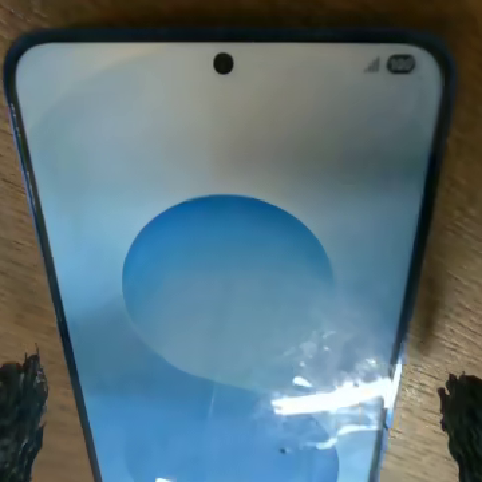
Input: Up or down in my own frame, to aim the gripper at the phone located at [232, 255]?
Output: It's up in the gripper's frame.
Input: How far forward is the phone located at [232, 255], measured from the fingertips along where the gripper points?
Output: 0.3 in from the fingertips.
